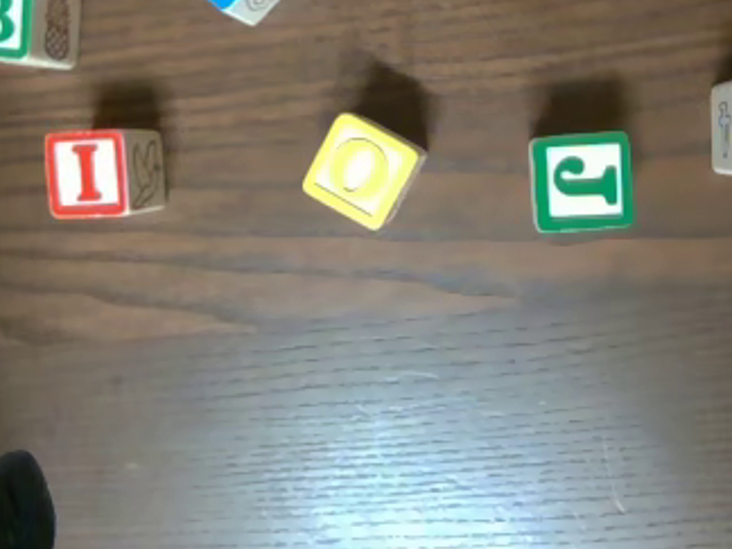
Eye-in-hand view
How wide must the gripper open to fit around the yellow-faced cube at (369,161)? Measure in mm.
about 30 millimeters
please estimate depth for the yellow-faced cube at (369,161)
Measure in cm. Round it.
about 24 centimeters
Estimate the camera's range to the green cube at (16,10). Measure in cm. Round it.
about 25 centimeters
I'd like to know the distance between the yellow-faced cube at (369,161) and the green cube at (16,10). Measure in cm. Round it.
about 13 centimeters
